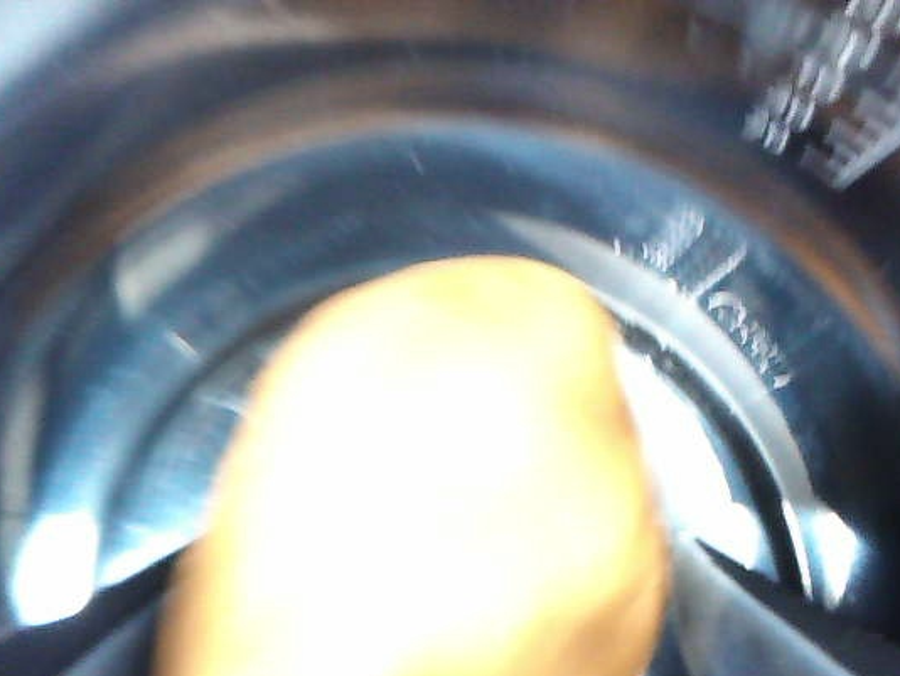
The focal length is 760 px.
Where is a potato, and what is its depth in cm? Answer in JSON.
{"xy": [412, 540], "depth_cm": 8.2}
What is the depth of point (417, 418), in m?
0.09
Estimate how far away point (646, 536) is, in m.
0.09
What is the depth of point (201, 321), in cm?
15.0
